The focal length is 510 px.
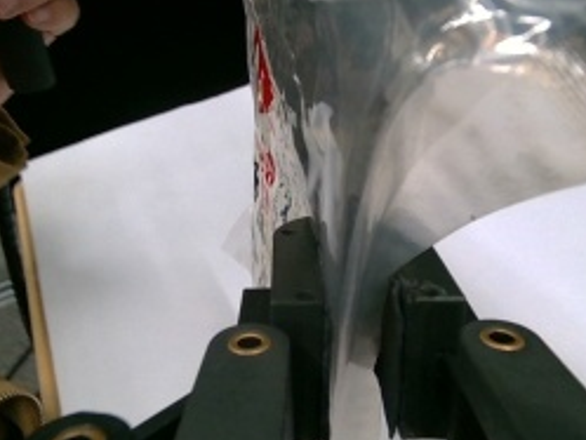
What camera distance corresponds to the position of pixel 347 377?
0.297ft

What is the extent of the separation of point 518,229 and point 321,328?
0.325 m

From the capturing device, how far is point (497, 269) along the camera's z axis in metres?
0.338

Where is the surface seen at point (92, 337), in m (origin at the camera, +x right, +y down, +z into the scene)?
(-0.134, 0.079, 0.344)

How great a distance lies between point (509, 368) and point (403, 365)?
1.7 cm

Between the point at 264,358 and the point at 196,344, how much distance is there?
27.1 centimetres

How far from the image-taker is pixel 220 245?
38.9cm

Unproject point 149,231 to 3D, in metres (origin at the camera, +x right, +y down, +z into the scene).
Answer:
(-0.115, 0.010, 0.413)

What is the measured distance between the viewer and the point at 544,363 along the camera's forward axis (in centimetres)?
6.5

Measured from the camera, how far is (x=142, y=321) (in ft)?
1.135

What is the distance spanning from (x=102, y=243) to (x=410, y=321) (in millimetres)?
374

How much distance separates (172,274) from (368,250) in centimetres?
30.8

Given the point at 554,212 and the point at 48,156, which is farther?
the point at 48,156

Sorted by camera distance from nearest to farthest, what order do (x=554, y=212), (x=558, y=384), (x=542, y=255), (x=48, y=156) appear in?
(x=558, y=384), (x=542, y=255), (x=554, y=212), (x=48, y=156)

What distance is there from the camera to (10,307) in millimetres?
1325

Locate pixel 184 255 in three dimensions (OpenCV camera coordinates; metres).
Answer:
(-0.081, 0.027, 0.388)

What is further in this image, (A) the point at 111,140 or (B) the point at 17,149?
(A) the point at 111,140

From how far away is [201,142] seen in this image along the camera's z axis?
0.501 m

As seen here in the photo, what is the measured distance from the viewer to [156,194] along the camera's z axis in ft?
1.473

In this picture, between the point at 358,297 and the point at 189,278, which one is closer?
the point at 358,297

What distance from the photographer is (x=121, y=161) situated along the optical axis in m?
0.495

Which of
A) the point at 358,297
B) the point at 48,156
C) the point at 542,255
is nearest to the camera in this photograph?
the point at 358,297

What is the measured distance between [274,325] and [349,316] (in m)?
0.016
